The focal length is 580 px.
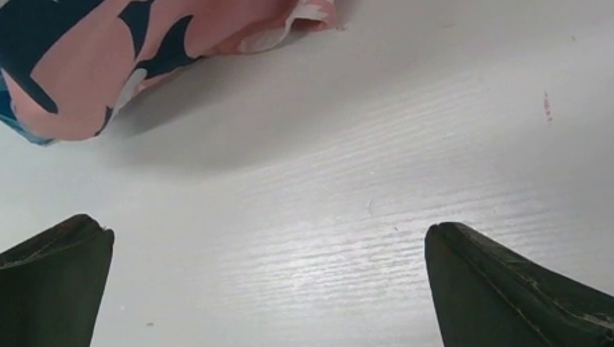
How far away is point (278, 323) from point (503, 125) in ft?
0.484

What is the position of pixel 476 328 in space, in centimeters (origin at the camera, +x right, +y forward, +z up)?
(3.3, 11.7, -3.1)

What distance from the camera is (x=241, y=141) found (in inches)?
13.13

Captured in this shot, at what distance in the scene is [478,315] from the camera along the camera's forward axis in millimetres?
116

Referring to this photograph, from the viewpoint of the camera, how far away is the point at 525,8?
285 millimetres

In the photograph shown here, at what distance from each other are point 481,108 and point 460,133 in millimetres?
16

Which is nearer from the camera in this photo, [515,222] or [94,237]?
[94,237]

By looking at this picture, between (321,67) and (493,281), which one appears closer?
(493,281)

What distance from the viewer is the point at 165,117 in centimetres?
36.0

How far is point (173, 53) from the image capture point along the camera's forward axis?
0.329 m

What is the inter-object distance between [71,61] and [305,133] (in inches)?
5.06

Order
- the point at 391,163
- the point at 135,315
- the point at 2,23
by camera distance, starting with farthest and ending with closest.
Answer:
the point at 135,315 > the point at 391,163 > the point at 2,23

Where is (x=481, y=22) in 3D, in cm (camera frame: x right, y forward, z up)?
(8.7, 29.2, 7.5)

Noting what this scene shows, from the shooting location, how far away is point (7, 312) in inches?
3.60

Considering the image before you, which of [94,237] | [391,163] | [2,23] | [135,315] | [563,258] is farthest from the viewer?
[135,315]

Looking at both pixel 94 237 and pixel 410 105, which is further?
pixel 410 105

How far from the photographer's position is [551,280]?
0.342 ft

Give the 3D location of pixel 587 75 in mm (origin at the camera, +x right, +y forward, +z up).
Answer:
(127, 267, 44)

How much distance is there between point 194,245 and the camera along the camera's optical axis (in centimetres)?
33.0

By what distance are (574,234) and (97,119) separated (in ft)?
0.784

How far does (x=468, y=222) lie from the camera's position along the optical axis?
0.273 metres

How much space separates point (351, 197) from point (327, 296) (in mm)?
51
